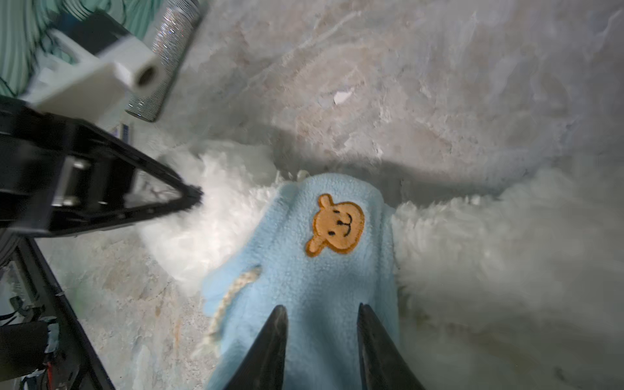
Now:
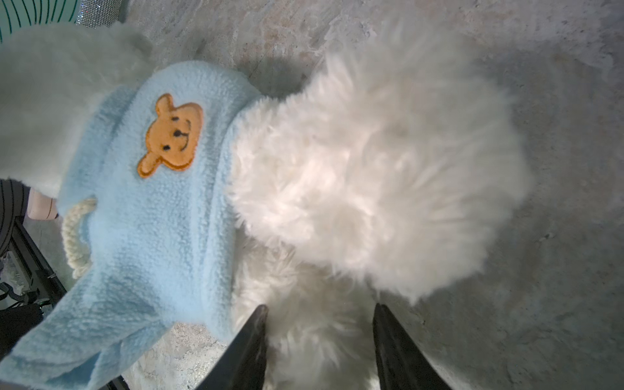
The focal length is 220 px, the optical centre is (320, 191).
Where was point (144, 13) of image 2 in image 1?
[196, 80]
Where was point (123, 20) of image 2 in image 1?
[175, 80]
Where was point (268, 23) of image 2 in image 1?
[301, 120]
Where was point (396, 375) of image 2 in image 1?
on the gripper
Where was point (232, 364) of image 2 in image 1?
on the gripper
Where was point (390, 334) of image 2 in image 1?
on the gripper
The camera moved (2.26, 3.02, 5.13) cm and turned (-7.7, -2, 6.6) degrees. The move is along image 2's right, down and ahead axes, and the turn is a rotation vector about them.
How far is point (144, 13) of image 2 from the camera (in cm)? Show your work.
Same point in image 1: (196, 80)
Lens distortion: small, but non-square pixels can throw off triangulation
Estimated depth ≈ 30.3 cm
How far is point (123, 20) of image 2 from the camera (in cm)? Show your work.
Same point in image 1: (175, 80)
Lens distortion: small, but non-square pixels can throw off triangulation
Estimated depth ≈ 32.8 cm
